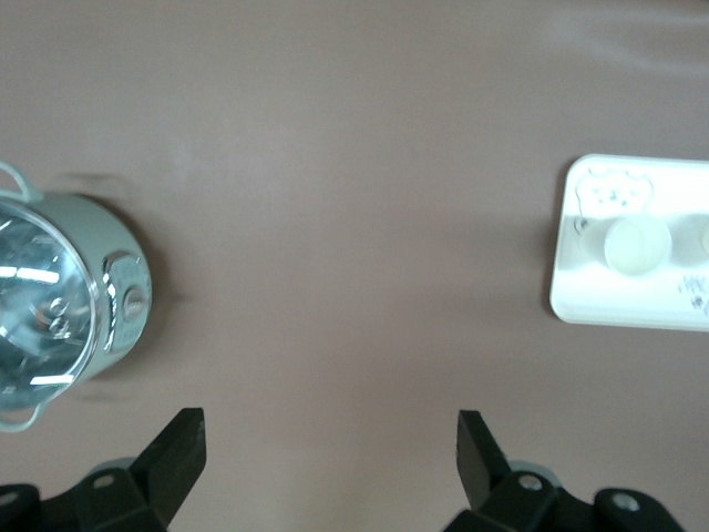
> What distance separates the spot at pixel x=373, y=71 from the camera in millimeters? Leave out the unit.
547
> I'm checking: the tray near x=576, y=300 further than 900 mm from the camera? (yes/no)
No
> Could you estimate how far the spot at pixel x=227, y=118 is from the camera in millimeters? Leave out the unit.
559
> Q: distance between the spot at pixel x=168, y=122 and the tray near x=576, y=300 in millimeters? Leave out the unit.
596
> distance camera the spot at pixel x=632, y=53
Measure in millimeters. Leave out the unit.
538
